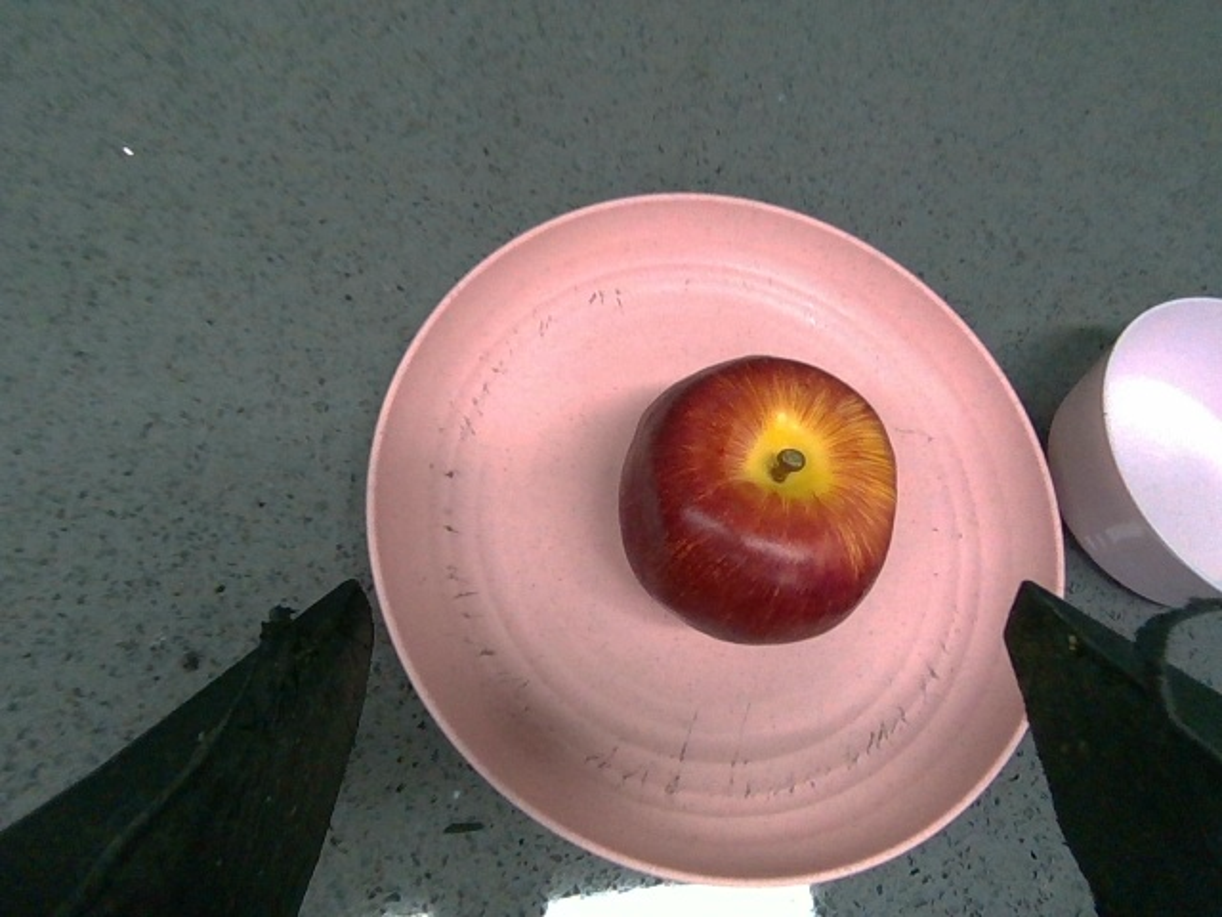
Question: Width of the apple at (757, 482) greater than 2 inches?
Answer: yes

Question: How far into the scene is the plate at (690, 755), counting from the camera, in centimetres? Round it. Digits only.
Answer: 23

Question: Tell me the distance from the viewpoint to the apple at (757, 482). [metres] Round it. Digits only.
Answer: 0.19

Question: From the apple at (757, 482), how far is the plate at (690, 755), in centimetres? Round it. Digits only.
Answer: 9

